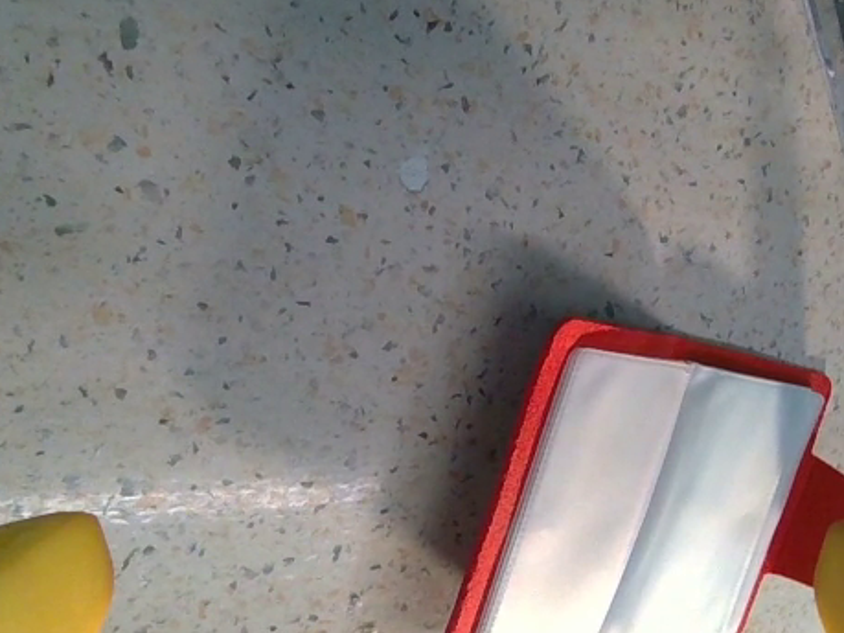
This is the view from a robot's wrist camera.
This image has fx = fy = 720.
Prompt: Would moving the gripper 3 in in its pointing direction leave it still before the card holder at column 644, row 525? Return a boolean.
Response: True

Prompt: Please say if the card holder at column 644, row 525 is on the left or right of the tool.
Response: right

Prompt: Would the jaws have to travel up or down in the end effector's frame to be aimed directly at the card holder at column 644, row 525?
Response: Down

